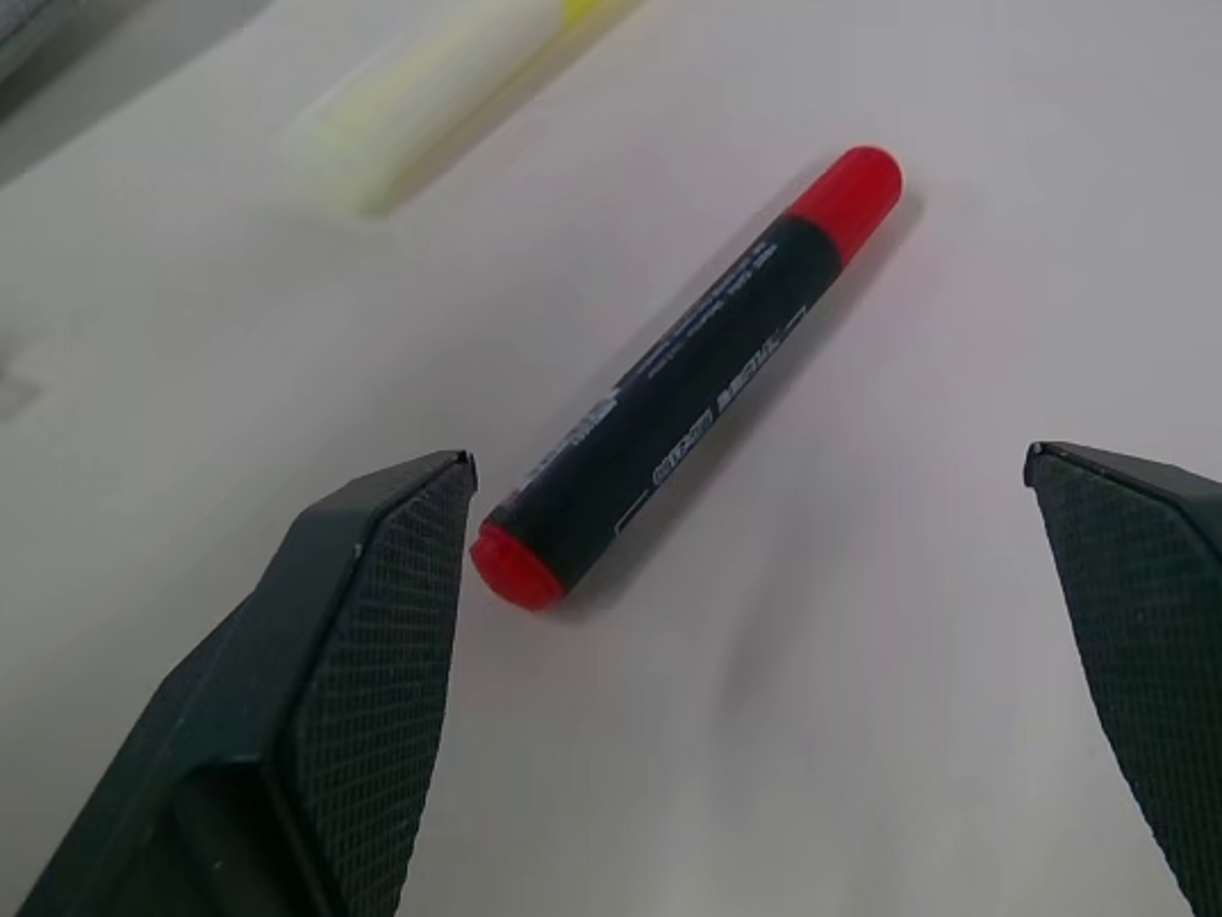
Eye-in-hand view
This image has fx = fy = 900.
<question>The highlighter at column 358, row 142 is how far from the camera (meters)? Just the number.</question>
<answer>0.213</answer>
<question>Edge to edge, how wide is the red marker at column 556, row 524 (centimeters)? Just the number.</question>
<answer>1.8</answer>
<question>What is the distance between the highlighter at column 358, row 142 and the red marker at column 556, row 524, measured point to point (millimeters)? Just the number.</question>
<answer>117</answer>
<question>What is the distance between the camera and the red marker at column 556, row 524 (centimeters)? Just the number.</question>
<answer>15.5</answer>
